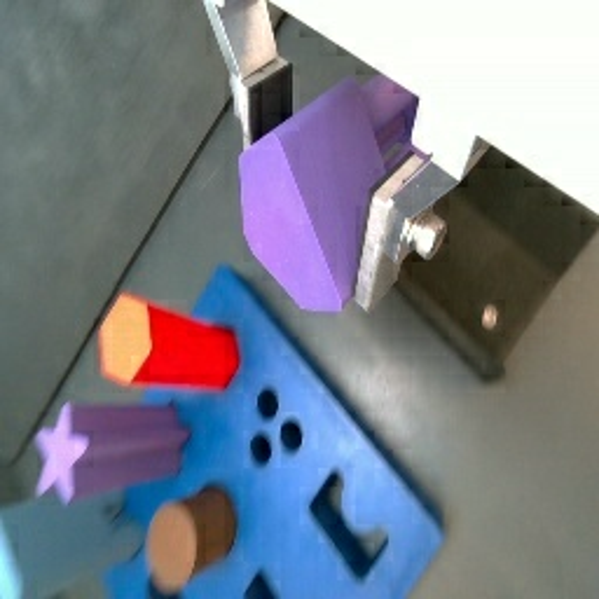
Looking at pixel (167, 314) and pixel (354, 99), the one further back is pixel (167, 314).
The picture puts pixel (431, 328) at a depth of 296 mm.
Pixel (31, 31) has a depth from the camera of 337 mm.
